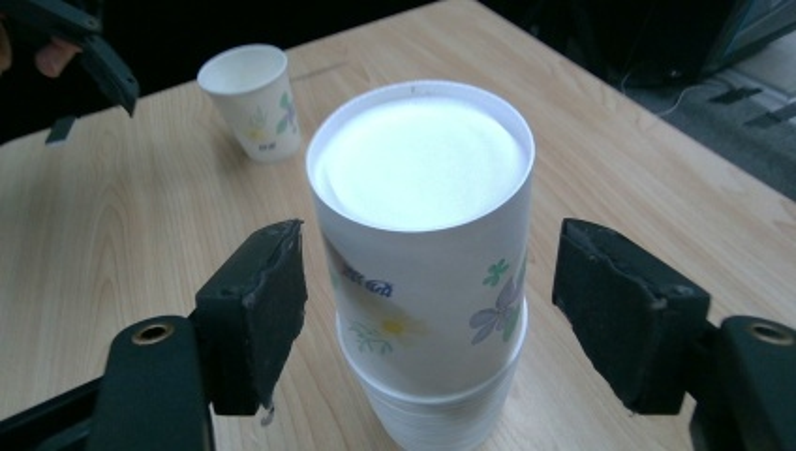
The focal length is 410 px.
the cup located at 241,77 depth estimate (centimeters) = 36
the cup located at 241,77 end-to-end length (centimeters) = 10
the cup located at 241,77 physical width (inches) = 2
